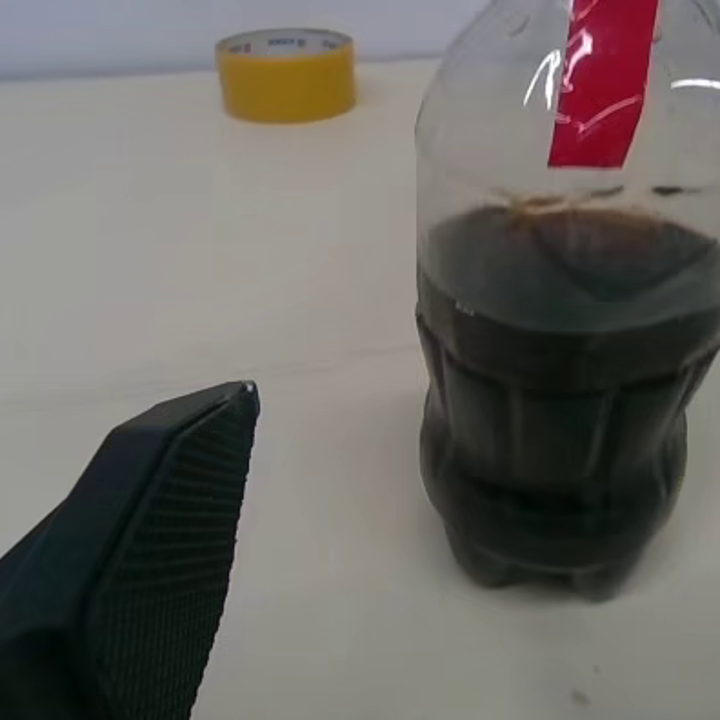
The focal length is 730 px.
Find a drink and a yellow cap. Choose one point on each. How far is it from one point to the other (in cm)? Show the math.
Drink: pixel (573, 322), depth ≈ 11.7 cm
Yellow cap: pixel (282, 75), depth ≈ 41.9 cm
Difference in the image plane ≈ 18.9 cm
Depth difference = 41.9 − 11.7 = 30.2 cm
Total distance = √(difference in the image plane² + depth difference²) = √(18.9² + 30.2²) = 35.6 cm
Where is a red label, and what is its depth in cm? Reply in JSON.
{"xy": [617, 90], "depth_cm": 8.8}
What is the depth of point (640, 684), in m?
0.148
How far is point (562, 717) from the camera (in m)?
0.143
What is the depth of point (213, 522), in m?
0.084
